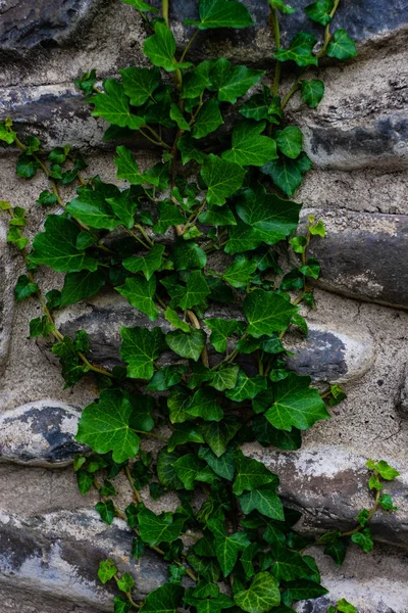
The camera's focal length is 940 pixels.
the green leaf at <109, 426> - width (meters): 0.062
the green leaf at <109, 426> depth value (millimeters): 821
